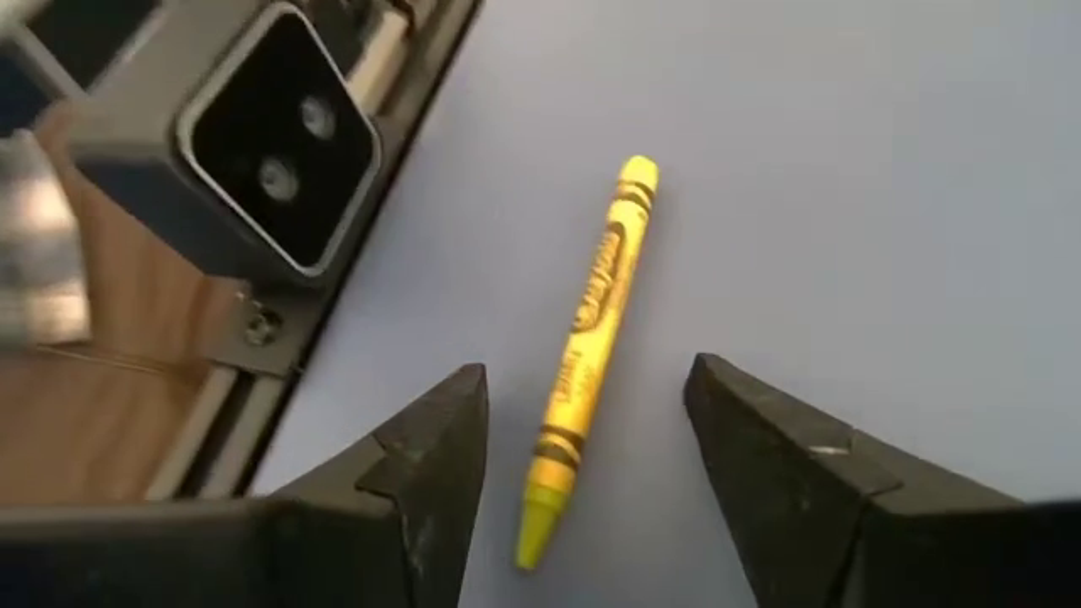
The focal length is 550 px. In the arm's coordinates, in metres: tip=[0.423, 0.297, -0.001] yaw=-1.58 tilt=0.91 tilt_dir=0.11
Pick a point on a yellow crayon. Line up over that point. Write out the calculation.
Yellow crayon: at (581, 345)
Going straight down, the gripper lands at: (591, 394)
Gap right in the image: about -0.001 m
Gap up in the image: about 0.006 m
Image right, in the arm's axes = (cos(yaw), sin(yaw)) = (cos(-1.58), sin(-1.58)) = (-0.009, -1.000)
Image up, in the arm's axes = (-sin(yaw), cos(yaw)) = (1.000, -0.009)
Move = gap right * image right + gap up * image up = -0.001 * (-0.009, -1.000) + 0.006 * (1.000, -0.009) = (0.006, 0.001) m
Target = tip + move = (0.423, 0.297) + (0.006, 0.001) = (0.429, 0.298) m
Length of the move = sqrt(0.006^2 + 0.001^2) = 0.006 m
Lined up before moving (within 0.02 m)? 0.006 < 0.02, so yes
